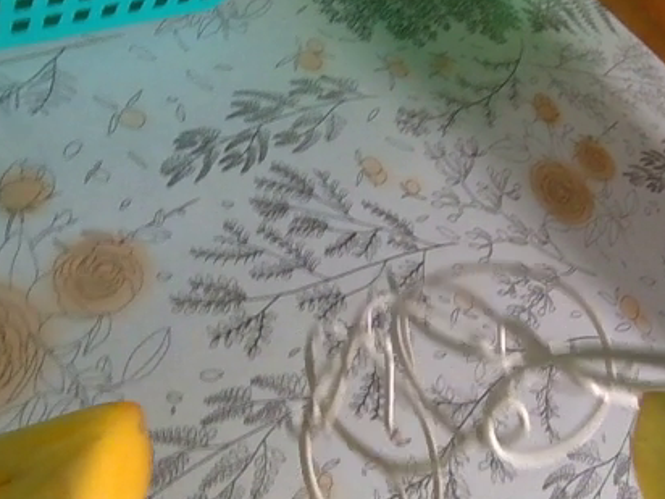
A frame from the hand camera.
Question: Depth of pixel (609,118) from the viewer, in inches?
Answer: 14.1

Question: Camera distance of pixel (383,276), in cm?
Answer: 24.9

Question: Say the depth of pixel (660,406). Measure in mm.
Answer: 83

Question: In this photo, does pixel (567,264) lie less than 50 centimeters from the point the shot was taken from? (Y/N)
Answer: Y

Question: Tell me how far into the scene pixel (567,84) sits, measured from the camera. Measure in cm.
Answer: 35.9

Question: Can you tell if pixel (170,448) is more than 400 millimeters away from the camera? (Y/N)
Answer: N

